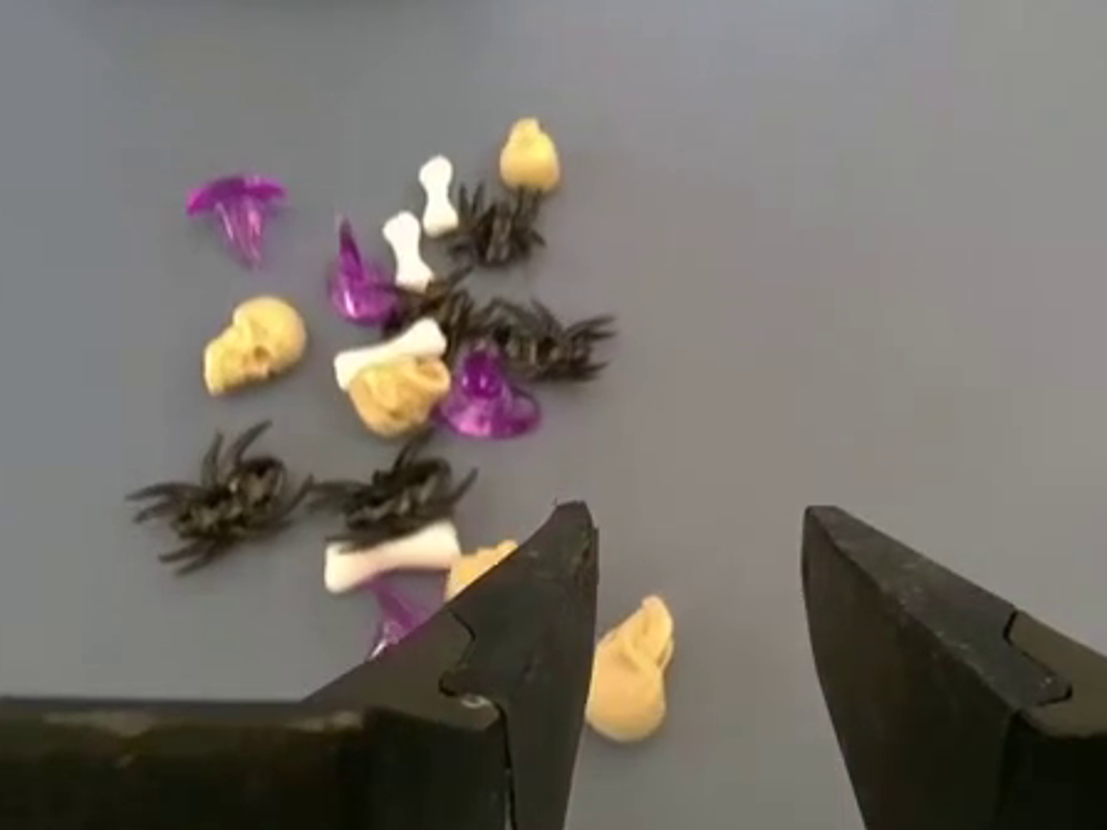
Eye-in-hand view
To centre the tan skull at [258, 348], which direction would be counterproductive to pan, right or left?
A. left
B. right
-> B. right
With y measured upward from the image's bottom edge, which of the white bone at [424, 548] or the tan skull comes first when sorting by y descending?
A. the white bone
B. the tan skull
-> B. the tan skull
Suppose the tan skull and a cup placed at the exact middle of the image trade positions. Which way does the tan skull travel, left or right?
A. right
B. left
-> A. right
